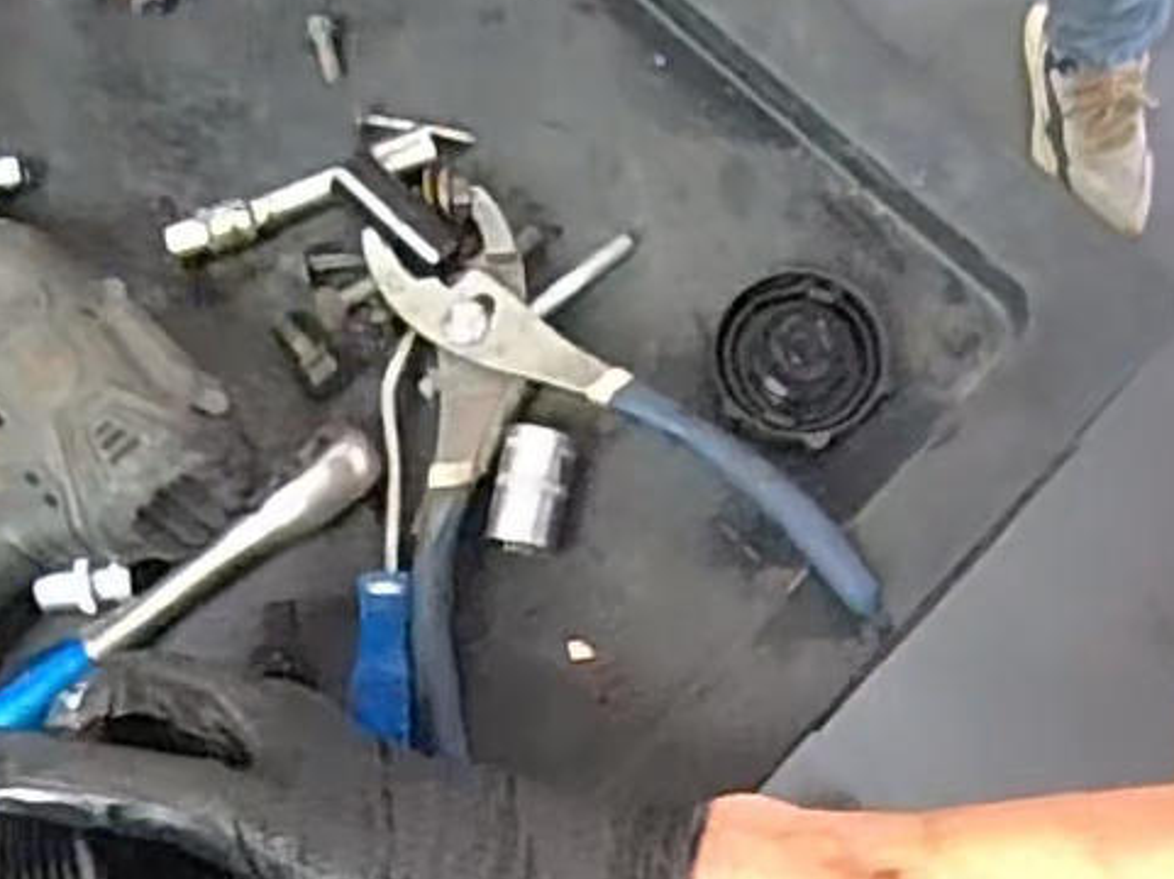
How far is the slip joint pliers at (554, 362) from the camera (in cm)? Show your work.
Edge pixels: (458, 268), (458, 756)
True size across the line of sight ≈ 15.4 cm
Apparent size = 756 - 268 = 488 px
Focal length ≈ 1530 px
Distance = focal length × true size / apparent size = 1530 × 15.4 / 488 = 48.3 cm
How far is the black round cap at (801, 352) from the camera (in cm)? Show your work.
Edge pixels: (801, 271), (801, 453)
True size across the line of sight ≈ 6.0 cm
Apparent size = 453 - 271 = 182 px
Distance = focal length × true size / apparent size = 1530 × 6.0 / 182 = 50.4 cm
